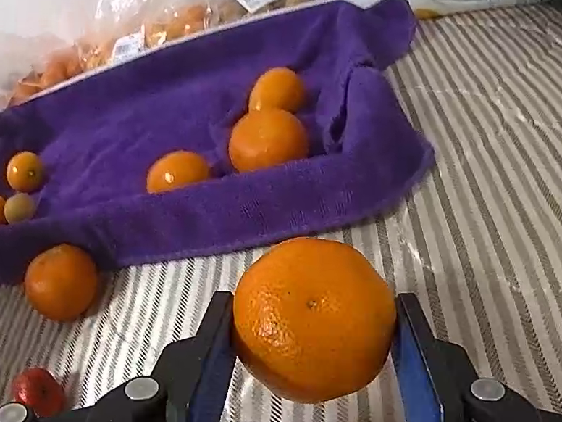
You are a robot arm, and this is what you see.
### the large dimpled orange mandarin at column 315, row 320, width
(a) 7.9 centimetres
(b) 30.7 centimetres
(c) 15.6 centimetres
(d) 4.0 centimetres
(d)

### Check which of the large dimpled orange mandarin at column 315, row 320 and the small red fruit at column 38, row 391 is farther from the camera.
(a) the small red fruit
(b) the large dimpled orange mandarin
(a)

